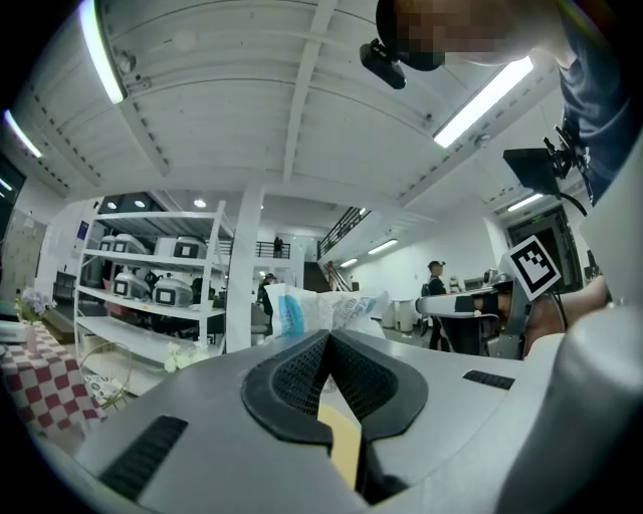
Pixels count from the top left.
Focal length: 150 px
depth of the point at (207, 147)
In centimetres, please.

Roughly 133.7 centimetres.

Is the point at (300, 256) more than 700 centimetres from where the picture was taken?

No.

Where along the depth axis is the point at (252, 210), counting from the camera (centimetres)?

Roughly 171.5 centimetres.

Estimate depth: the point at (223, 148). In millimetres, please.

Roughly 1418 millimetres.

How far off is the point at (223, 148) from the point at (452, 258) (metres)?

Roughly 4.236 metres.

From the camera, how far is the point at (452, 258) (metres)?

Roughly 2.575 metres.

